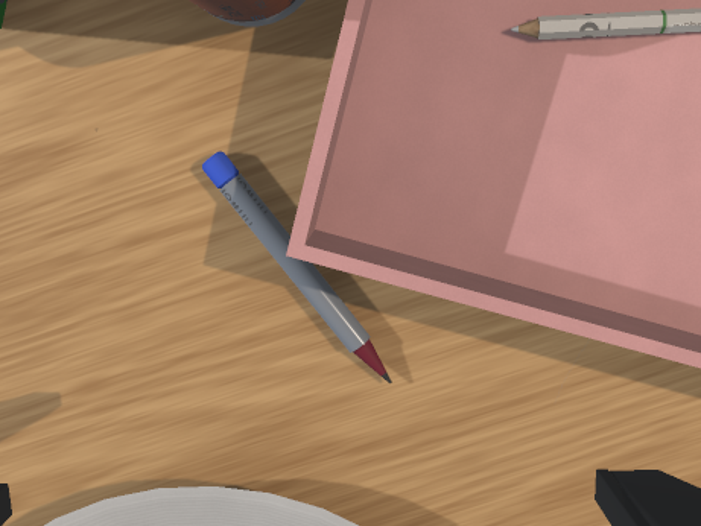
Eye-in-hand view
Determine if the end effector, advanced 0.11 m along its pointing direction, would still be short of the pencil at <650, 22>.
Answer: Yes.
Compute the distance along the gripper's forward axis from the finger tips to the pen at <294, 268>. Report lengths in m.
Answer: 0.19 m.
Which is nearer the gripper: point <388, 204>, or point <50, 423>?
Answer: Point <388, 204>.
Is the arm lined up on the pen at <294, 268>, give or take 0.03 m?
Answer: Yes.
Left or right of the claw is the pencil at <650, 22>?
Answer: Right.
